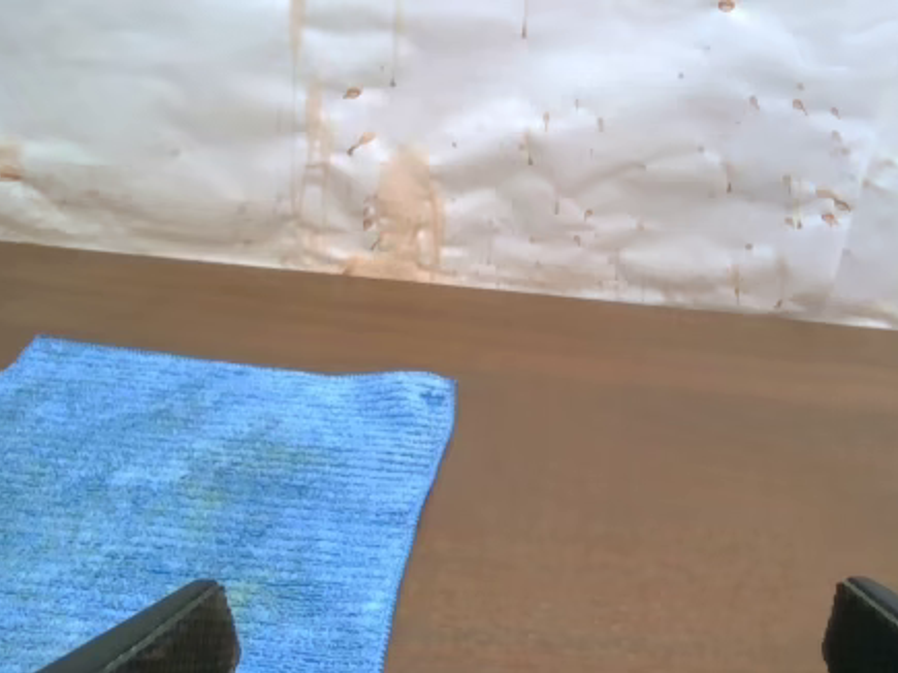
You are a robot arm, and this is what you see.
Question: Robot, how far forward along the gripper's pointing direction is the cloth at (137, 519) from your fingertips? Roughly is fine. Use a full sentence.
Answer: The forward offset of the cloth at (137, 519) from the gripper's fingertips along the tool axis is 18cm.

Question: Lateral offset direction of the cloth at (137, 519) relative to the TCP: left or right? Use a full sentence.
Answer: Relative to my fingers, the cloth at (137, 519) is on my left.

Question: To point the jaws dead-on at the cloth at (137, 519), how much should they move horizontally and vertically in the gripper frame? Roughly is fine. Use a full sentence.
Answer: To center the cloth at (137, 519) on the tool axis, the gripper moves 20cm to the left and 14cm down.

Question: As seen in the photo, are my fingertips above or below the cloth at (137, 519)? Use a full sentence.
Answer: In the photo, the fingertips are below the cloth at (137, 519).

